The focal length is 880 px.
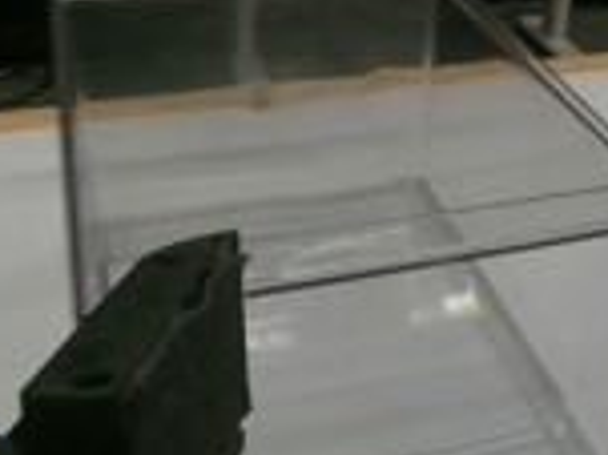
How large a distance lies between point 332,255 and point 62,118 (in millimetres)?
161

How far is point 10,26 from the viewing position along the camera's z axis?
2085mm

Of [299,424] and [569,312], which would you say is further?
[299,424]

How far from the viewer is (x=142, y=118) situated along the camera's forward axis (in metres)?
0.38

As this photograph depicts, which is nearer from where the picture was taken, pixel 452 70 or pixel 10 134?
pixel 452 70

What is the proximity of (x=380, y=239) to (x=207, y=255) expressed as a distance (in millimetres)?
304

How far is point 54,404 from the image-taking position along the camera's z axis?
0.07 m

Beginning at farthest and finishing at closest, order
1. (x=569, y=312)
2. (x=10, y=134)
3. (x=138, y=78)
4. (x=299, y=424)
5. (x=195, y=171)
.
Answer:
(x=10, y=134) > (x=195, y=171) > (x=138, y=78) > (x=299, y=424) > (x=569, y=312)

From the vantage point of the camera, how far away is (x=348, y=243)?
0.39 meters

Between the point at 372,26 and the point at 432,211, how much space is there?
9.2 centimetres

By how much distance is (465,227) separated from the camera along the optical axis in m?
0.39

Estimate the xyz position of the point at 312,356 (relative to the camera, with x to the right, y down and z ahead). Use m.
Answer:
(0.004, 0.049, 0.334)

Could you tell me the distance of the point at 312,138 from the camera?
1.340ft

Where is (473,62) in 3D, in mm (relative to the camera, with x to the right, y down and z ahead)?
(69, -67, 351)

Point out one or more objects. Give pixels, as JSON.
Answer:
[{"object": "tall clear box", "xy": [364, 163]}]

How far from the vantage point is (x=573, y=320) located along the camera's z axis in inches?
10.25

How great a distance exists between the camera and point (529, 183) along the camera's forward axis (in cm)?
31.0
